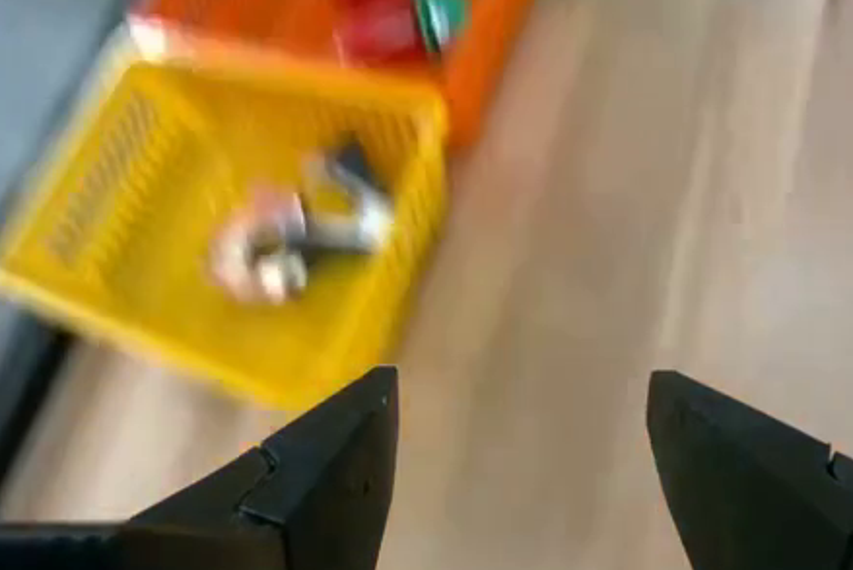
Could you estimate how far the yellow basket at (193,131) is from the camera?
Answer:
About 28.4 centimetres
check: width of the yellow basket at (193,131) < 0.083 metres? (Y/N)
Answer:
N
